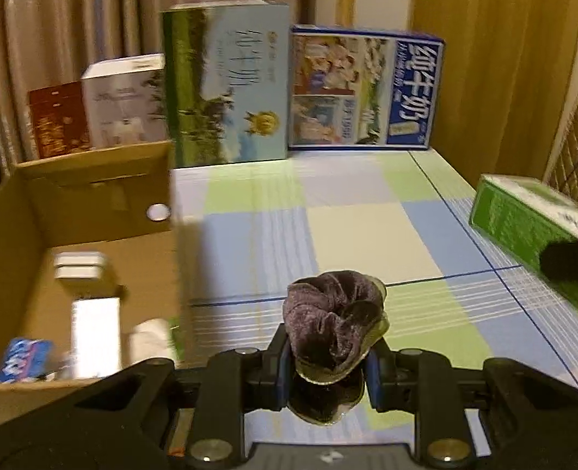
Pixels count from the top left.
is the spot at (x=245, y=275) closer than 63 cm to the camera yes
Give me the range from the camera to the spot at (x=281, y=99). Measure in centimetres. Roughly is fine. 65 cm
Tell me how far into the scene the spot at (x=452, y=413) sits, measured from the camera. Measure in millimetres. 69 mm
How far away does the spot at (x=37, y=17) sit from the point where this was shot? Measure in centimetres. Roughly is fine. 118 cm
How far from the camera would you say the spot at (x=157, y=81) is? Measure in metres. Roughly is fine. 0.59 m
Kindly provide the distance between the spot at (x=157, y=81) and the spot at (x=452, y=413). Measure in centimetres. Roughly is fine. 63 cm
